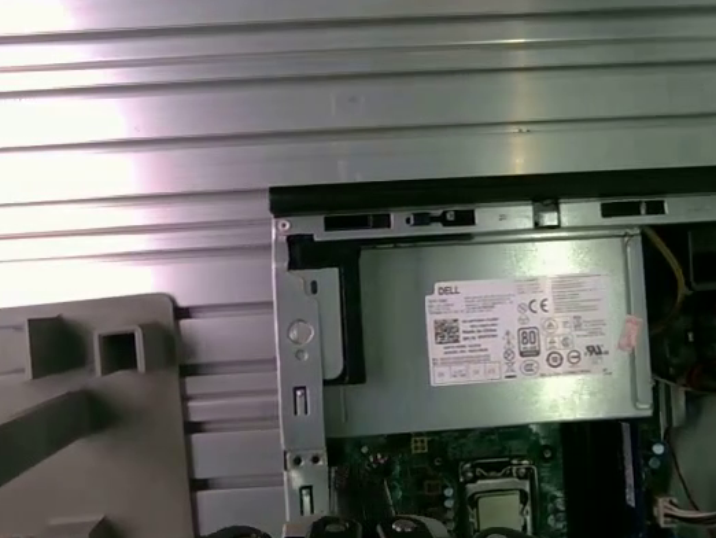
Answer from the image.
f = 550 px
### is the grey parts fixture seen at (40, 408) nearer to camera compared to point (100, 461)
Yes

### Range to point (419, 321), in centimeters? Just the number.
22.5

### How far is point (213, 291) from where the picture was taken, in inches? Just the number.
14.7

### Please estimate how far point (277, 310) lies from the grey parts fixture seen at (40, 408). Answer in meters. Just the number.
0.186

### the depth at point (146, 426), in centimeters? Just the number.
36.0

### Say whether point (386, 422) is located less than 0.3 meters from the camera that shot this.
Yes

